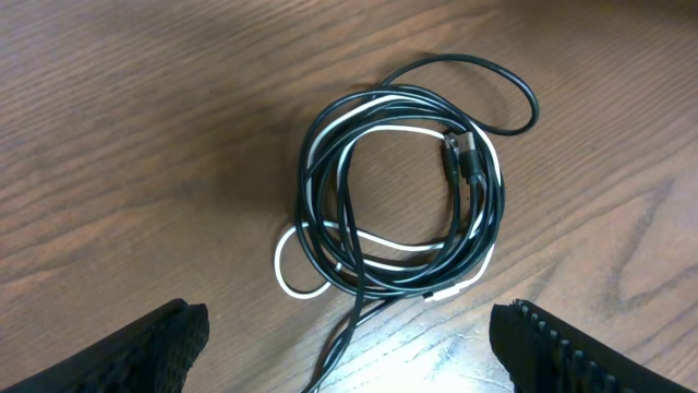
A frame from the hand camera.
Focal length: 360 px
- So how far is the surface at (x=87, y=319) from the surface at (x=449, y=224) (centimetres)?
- 25.2 centimetres.
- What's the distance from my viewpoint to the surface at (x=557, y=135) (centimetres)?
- 26.9 centimetres.
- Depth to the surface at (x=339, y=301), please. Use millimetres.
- 241 millimetres.
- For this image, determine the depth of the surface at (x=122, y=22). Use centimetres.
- 26.4 centimetres.
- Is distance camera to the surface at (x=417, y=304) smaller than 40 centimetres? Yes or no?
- Yes.
